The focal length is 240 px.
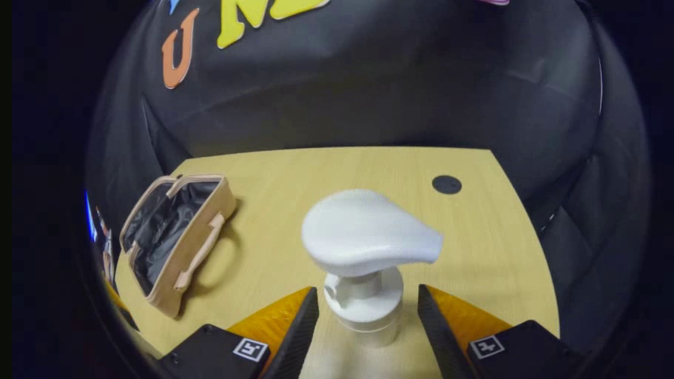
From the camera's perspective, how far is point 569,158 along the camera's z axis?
18.80 inches

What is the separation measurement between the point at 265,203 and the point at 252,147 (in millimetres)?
328

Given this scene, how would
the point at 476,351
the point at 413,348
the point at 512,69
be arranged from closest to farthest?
1. the point at 476,351
2. the point at 413,348
3. the point at 512,69

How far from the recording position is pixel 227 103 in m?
0.60

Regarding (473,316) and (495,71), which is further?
(495,71)

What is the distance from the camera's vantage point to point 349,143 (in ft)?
2.08

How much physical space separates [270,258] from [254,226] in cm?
8.9

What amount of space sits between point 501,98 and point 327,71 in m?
0.43

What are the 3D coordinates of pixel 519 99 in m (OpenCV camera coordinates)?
(0.433, -0.264, 0.433)

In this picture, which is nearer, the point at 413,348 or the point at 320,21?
the point at 413,348

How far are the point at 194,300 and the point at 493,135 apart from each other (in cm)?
75.8

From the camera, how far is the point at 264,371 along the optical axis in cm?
6.2

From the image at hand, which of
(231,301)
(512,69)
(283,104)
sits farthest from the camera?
(283,104)

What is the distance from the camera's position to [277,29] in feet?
1.49

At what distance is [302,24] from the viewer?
1.443ft

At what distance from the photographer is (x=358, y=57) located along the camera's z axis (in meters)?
0.48

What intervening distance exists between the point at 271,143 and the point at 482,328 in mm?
695

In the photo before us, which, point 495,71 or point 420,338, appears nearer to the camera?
point 420,338

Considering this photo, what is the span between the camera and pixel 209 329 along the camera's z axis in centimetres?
7.8

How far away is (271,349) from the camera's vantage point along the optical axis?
0.08 metres

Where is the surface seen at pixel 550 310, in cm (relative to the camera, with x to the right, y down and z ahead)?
(26.0, 16.8, 17.4)

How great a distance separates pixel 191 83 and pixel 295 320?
0.77m

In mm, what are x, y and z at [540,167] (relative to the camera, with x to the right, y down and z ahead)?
(598, -88, 535)
